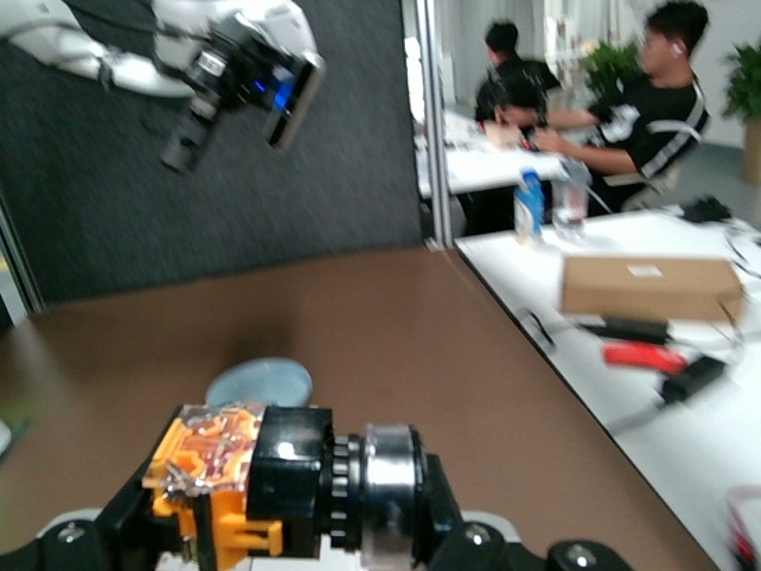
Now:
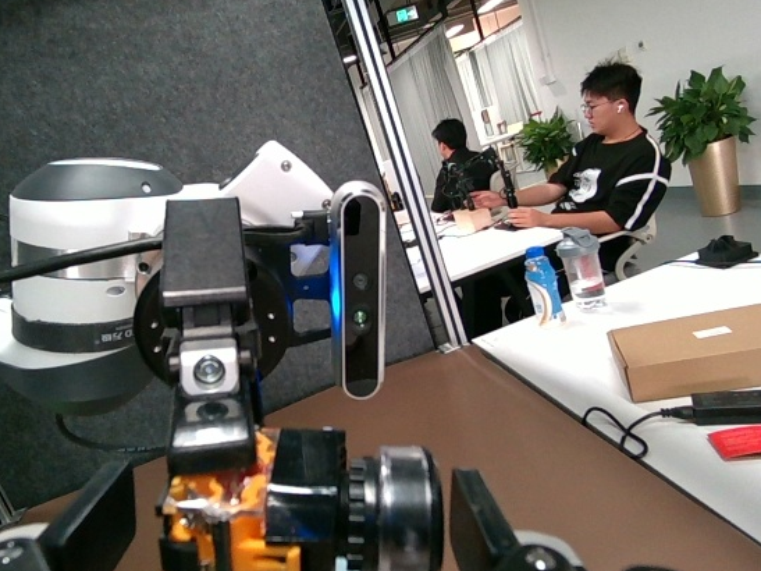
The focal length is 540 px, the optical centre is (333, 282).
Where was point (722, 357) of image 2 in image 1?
[642, 291]
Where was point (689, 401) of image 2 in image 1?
[602, 321]
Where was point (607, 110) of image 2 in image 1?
[662, 51]
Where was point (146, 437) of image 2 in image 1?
[159, 267]
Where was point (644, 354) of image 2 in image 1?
[584, 278]
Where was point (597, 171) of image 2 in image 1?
[635, 112]
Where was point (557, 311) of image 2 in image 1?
[535, 232]
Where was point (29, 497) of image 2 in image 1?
[56, 296]
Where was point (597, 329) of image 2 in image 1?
[563, 254]
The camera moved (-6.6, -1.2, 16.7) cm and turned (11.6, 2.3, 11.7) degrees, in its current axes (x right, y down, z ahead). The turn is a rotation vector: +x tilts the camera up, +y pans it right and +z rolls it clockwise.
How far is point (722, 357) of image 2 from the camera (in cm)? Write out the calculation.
Same point in image 1: (642, 291)
Lens distortion: small
Without the rotation = (642, 291) rotated by (-11.6, -2.3, -11.7) degrees = (624, 339)
Shift in x = 624 - 722 = -98 px
Pixels from centre = 624 - 333 = 291 px
Depth = (focal length * move right - pixels from centre * move ahead) / shift = (540 * (-6.6) - 291 * 16.7) / (-98) = (-3564 - 4859.7) / (-98) = -8423.7 / (-98) = 86.0 cm
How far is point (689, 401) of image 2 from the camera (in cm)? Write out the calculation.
Same point in image 1: (602, 321)
Lens distortion: small
Without the rotation = (602, 321) rotated by (-11.6, -2.3, -11.7) degrees = (595, 377)
Shift in x = 595 - 689 = -94 px
Pixels from centre = 595 - 333 = 262 px
Depth = (focal length * move right - pixels from centre * move ahead) / shift = (540 * (-6.6) - 262 * 16.7) / (-94) = (-3564 - 4375.4) / (-94) = -7939.4 / (-94) = 84.5 cm
